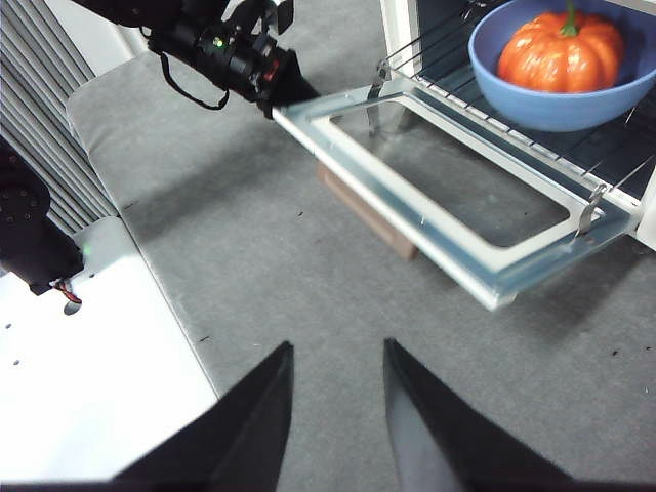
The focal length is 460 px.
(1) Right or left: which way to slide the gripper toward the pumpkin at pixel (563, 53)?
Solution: right
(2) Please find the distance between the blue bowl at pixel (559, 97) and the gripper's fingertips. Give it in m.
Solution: 0.250 meters
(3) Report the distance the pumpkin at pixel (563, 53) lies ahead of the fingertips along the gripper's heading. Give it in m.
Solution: 0.241 meters
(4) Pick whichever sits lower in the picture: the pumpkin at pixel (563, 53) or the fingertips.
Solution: the fingertips
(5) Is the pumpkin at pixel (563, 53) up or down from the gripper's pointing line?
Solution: up
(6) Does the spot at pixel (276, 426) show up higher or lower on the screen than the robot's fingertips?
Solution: lower
